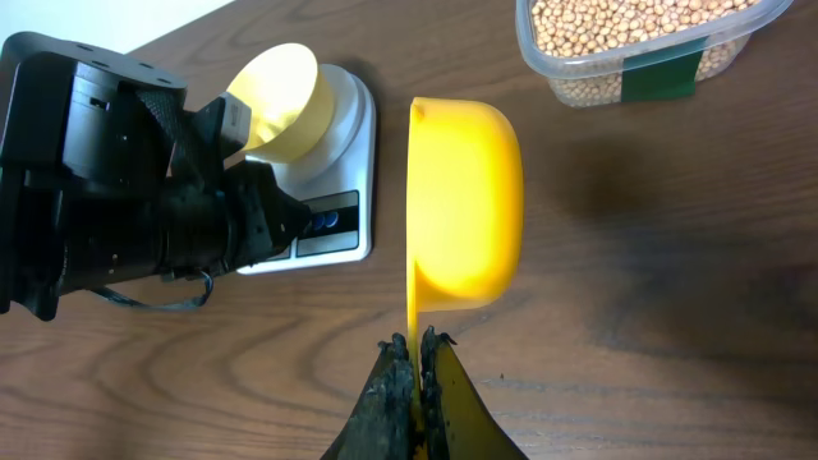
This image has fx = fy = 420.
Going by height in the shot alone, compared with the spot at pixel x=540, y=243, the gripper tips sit lower.
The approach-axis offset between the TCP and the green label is 0.236 m.
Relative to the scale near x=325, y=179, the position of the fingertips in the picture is lower.
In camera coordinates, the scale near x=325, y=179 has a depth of 0.394 m.
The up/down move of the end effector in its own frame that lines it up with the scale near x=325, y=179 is 0.051 m down.
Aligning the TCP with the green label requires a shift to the right.
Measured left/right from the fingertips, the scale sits 0.077 m to the left.
